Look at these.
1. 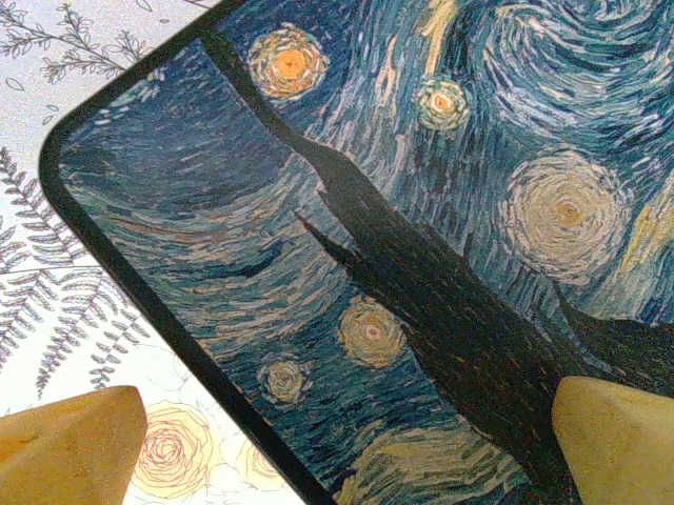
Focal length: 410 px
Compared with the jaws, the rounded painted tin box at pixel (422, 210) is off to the right.
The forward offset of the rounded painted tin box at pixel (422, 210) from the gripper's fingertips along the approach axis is 35 mm.
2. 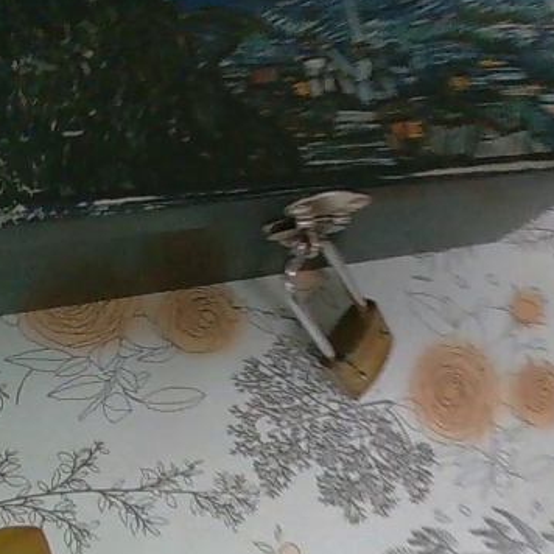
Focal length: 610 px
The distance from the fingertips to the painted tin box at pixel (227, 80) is 114 mm.
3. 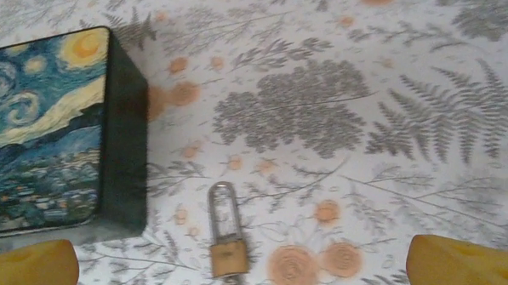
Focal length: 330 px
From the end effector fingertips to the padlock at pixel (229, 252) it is 189 mm.
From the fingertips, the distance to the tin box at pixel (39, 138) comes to 230 mm.
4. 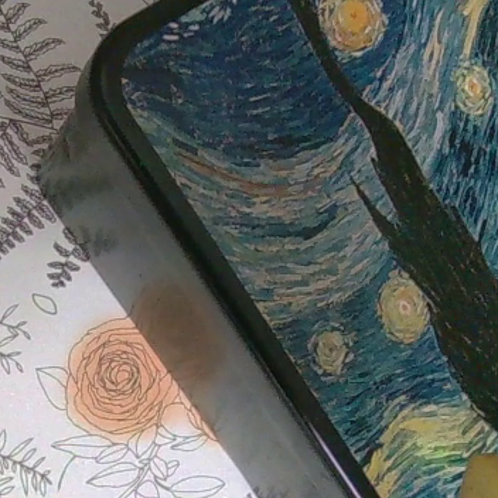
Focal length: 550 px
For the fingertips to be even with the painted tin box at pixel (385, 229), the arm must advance 43 mm.
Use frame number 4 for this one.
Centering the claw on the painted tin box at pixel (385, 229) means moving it 43 mm right and 31 mm up.
